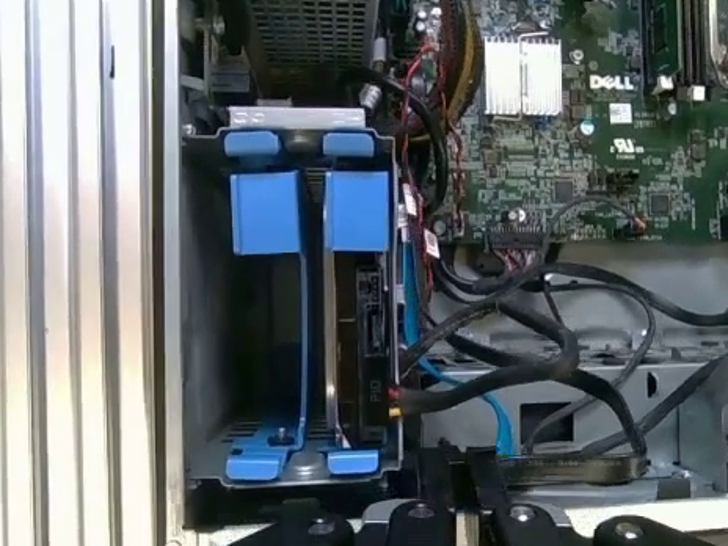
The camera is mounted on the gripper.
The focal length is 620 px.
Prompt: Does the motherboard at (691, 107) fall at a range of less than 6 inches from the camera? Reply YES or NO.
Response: NO

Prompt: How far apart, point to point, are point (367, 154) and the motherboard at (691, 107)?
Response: Roughly 9.8 inches.

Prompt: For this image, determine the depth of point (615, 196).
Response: It's 13.8 inches away.

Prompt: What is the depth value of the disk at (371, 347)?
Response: Depth: 8.2 inches.

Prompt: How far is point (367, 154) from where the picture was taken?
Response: About 8.0 inches from the camera.

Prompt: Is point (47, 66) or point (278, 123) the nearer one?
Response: The closer one is point (278, 123).

